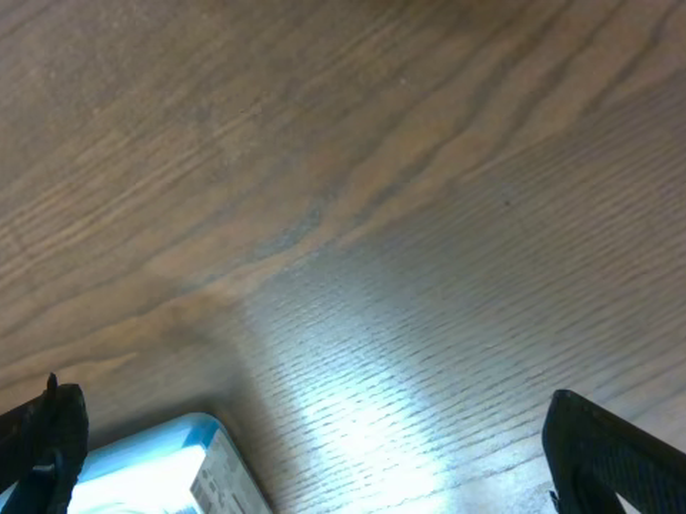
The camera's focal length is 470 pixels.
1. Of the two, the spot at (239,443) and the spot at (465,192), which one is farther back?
The spot at (239,443)
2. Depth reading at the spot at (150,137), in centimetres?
25.4 centimetres
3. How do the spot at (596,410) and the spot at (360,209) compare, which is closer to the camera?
The spot at (596,410)
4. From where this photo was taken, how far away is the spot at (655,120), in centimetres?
23.6 centimetres
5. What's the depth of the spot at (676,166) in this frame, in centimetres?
23.9 centimetres
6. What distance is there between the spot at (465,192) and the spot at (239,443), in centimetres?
20.5 centimetres
